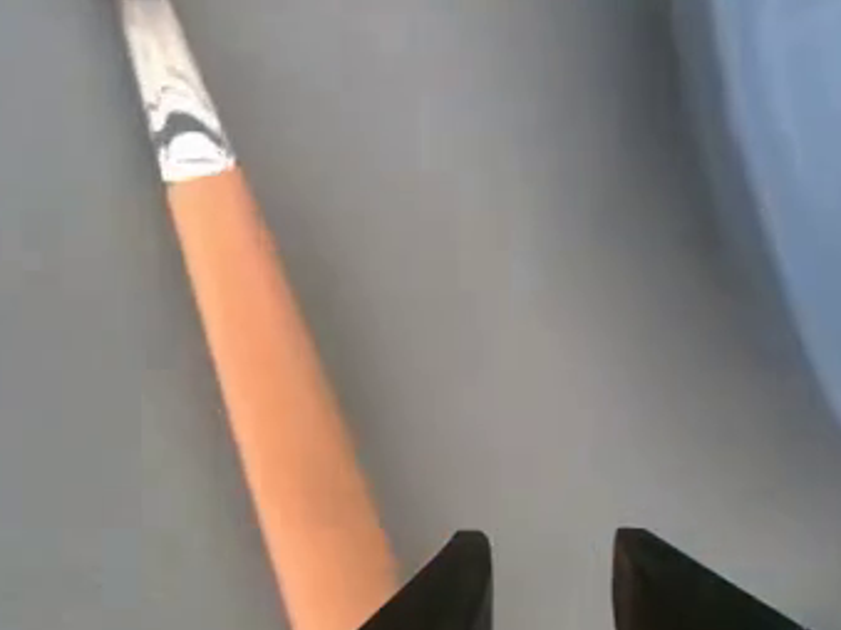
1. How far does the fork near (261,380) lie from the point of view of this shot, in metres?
0.093 m
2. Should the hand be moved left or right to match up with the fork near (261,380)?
Left
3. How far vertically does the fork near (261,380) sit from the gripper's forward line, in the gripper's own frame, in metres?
Up by 0.029 m
